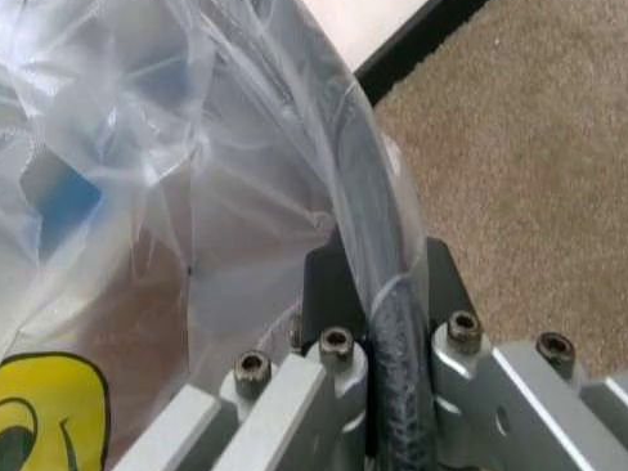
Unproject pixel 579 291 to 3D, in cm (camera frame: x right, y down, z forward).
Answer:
(22.2, 3.5, 34.2)

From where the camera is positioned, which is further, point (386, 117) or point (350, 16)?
point (386, 117)

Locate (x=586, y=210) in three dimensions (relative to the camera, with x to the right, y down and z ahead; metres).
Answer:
(0.238, -0.016, 0.357)

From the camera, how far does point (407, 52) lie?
47.3 centimetres

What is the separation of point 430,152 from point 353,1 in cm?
14.4

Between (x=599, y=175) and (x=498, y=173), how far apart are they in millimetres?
84

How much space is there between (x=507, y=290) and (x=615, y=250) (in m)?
0.087

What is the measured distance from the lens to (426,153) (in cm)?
45.6

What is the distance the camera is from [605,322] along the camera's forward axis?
0.327 m

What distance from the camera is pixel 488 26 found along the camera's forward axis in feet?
1.501

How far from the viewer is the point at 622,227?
339 millimetres

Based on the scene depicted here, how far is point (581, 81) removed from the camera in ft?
1.284

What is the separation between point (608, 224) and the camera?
34.6 centimetres

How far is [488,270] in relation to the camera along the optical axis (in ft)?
1.272

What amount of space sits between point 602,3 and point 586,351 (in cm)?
26.2

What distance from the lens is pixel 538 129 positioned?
399 millimetres

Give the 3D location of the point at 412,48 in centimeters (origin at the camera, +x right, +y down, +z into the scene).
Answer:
(11.2, -16.0, 47.1)

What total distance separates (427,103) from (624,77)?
184 mm

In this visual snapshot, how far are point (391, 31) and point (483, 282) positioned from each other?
225 millimetres
